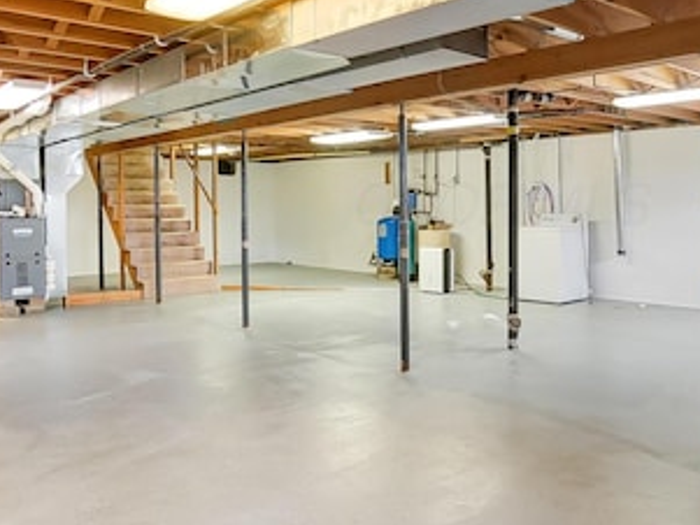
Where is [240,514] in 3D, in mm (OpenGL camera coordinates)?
(-406, -1014, -3106)

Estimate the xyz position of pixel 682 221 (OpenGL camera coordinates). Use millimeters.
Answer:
(3905, 462, -7600)

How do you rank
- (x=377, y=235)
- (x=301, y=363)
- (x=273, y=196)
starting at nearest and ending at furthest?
(x=301, y=363) < (x=377, y=235) < (x=273, y=196)

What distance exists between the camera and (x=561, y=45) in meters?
3.81

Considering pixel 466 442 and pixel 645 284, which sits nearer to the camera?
pixel 466 442

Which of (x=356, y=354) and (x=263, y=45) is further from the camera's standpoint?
(x=356, y=354)

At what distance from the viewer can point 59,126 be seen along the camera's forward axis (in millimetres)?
7183

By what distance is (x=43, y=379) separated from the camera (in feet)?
18.8

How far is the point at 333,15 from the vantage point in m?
3.25

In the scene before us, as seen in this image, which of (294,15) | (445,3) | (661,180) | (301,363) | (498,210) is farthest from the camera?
(498,210)

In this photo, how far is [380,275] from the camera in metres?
11.8

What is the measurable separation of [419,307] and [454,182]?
307cm

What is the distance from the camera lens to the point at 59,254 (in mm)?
9630

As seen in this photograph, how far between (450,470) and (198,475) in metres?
1.17

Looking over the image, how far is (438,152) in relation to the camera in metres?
11.0

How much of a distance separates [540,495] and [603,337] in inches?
137

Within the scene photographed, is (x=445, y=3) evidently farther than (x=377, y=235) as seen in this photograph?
No

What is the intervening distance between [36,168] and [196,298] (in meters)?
2.44

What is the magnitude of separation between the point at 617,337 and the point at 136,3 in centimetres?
467

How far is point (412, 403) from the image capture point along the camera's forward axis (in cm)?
447

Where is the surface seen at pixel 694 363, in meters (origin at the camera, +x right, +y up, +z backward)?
(2.65, -0.80, -5.05)

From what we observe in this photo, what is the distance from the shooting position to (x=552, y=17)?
3583 millimetres

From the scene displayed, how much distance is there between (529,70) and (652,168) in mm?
4644
